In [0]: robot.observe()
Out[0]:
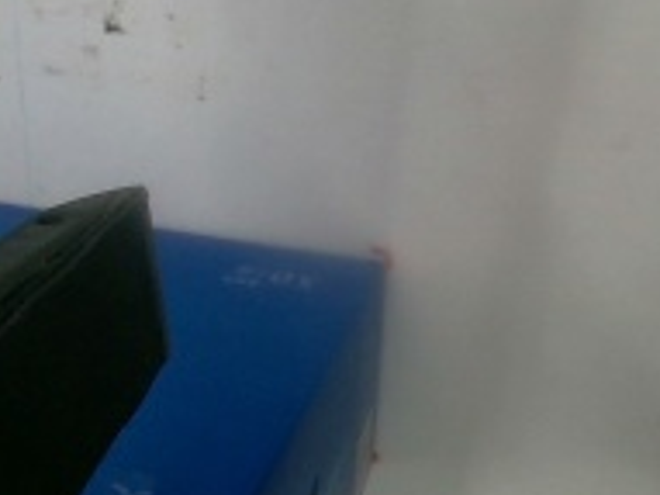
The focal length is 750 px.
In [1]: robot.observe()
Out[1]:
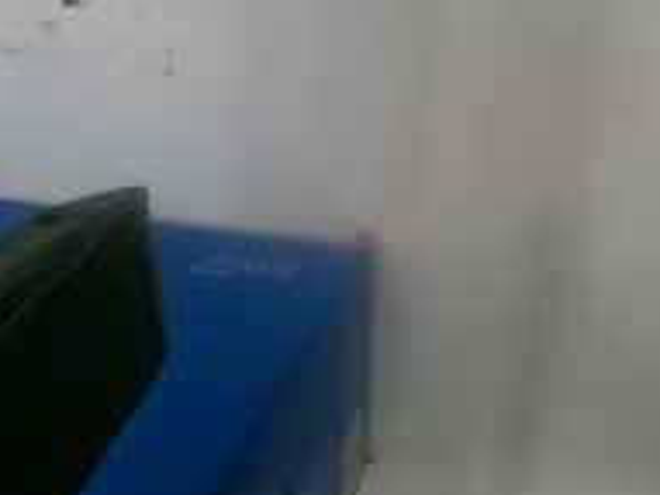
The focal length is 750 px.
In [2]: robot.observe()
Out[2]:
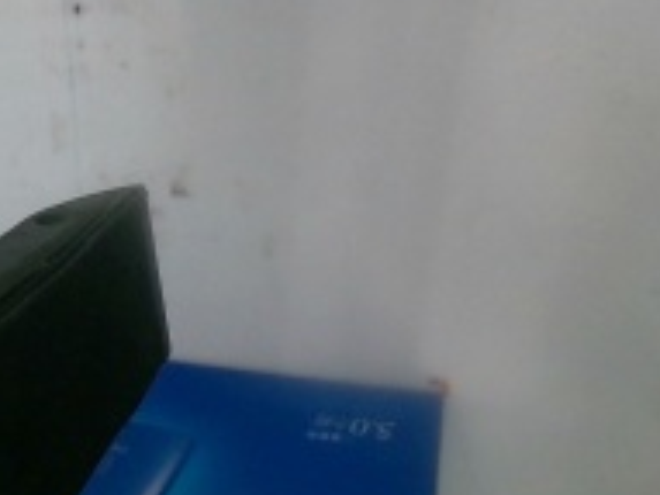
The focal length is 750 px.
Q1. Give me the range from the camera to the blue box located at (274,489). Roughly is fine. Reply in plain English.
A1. About 279 mm.

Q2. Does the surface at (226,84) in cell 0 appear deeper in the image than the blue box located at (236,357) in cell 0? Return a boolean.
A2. true

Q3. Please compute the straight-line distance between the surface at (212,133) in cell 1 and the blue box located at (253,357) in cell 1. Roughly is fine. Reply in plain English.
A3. 101 mm or so.

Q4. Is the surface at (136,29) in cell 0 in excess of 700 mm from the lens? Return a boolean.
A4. false

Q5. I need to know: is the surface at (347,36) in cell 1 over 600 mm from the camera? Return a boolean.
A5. false

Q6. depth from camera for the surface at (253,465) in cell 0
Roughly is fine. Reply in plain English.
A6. The depth is 191 mm.

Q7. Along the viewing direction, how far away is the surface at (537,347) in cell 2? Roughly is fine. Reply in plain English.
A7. Maybe 311 mm.

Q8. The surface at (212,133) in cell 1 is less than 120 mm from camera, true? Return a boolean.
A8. false

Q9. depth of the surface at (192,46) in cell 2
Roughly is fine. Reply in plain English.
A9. Depth: 283 mm.

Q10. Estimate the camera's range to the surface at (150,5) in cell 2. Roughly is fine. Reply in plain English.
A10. Depth: 279 mm.

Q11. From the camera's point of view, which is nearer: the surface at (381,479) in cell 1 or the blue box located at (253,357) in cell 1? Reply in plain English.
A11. the blue box located at (253,357) in cell 1

